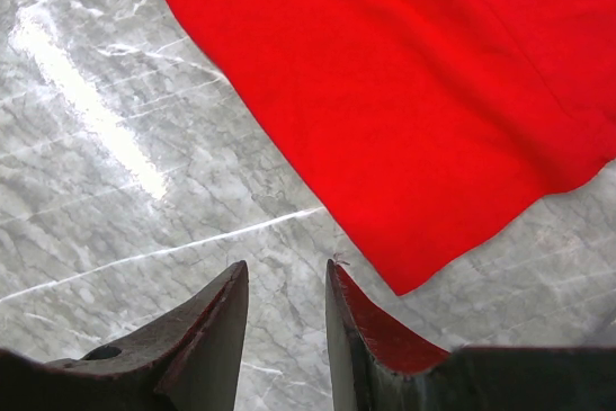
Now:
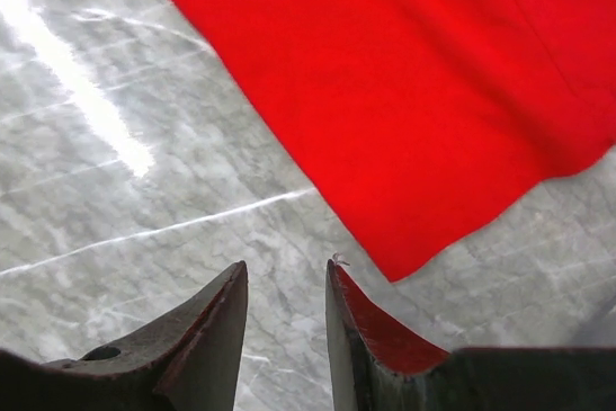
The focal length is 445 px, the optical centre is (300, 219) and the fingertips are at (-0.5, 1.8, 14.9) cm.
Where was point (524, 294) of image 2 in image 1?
[528, 307]
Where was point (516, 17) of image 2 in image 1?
[510, 45]
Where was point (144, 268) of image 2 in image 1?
[163, 284]
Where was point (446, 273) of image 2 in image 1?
[451, 286]
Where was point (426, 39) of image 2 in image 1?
[425, 67]
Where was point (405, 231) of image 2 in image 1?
[410, 247]
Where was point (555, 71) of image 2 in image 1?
[549, 94]
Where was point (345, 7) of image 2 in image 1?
[348, 37]
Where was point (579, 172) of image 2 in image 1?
[576, 189]
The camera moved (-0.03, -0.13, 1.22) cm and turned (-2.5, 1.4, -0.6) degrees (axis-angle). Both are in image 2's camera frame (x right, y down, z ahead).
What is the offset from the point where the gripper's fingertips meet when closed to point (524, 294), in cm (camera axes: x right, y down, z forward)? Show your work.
Same point in image 1: (528, 307)
Lens distortion: small
With the camera's turn undone = (528, 307) rotated by (2.5, -1.4, 0.6) degrees = (512, 288)
Parallax in x = 512 - 524 = -12 px
Pixels from centre = 512 - 300 = 212 px
Depth = (focal length * move right - pixels from centre * move ahead) / parallax = (445 * (-0.03) - 212 * 1.22) / (-12) = (-13.35 - 258.64) / (-12) = -271.99 / (-12) = 22.7 cm
Right of the camera = (x - centre x) * depth / focal length = (524 - 300) * 22.7 / 445 = 11.4 cm
Down from the camera = (y - centre y) * depth / focal length = (294 - 219) * 22.7 / 445 = 3.8 cm
From the fingertips = (right, down, depth) - fingertips = (11.4, 3.8, 22.7) - (-0.5, 1.8, 14.9) = (11.9, 2.0, 7.8) cm
Is that point where the fingertips would close? no
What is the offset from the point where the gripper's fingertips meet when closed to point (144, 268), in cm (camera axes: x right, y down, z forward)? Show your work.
Same point in image 1: (163, 284)
Lens distortion: small
With the camera's turn undone = (163, 284) rotated by (2.5, -1.4, 0.6) degrees = (151, 263)
Parallax in x = 151 - 144 = 7 px, too small to triangulate
Estimated depth ~ 23.5 cm
Right of the camera = (x - centre x) * depth / focal length = (144 - 300) * 23.5 / 445 = -8.2 cm
Down from the camera = (y - centre y) * depth / focal length = (268 - 219) * 23.5 / 445 = 2.6 cm
From the fingertips = (right, down, depth) - fingertips = (-8.2, 2.6, 23.5) - (-0.5, 1.8, 14.9) = (-7.7, 0.8, 8.6) cm
Is that point where the fingertips would close? no
